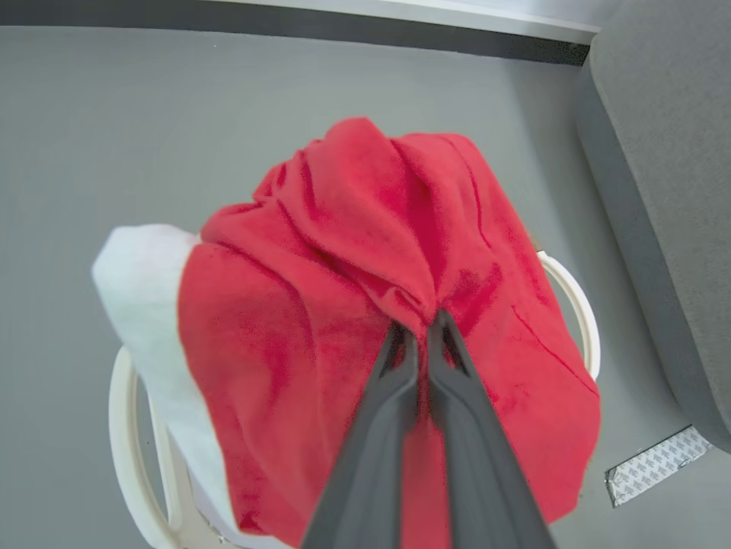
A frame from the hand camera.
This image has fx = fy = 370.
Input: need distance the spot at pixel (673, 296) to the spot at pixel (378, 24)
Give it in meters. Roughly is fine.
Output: 0.50
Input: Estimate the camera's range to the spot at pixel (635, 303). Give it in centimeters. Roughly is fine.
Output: 48
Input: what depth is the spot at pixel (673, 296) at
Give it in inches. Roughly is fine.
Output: 15
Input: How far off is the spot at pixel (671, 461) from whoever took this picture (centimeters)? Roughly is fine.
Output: 42
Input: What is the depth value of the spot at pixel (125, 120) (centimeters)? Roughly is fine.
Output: 42
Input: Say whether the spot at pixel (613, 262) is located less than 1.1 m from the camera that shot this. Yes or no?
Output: yes
